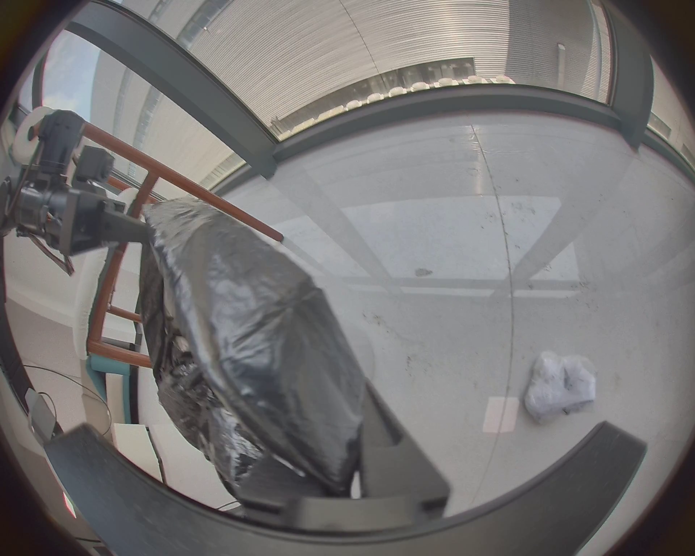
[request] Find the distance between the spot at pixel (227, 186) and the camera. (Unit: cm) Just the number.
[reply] 97.9
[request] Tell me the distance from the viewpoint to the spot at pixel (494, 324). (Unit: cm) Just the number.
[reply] 26.0
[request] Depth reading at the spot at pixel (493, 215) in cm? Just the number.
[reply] 30.6
